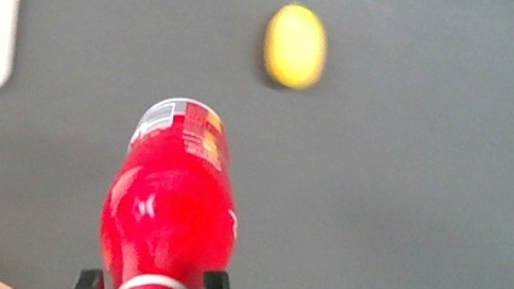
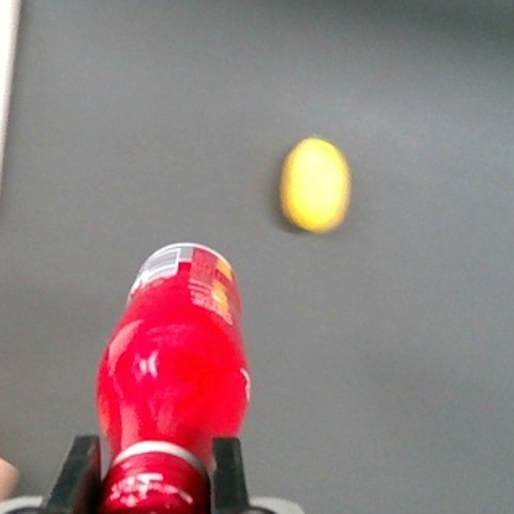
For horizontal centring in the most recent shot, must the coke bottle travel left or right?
Right.
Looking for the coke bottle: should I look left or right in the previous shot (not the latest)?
Left.
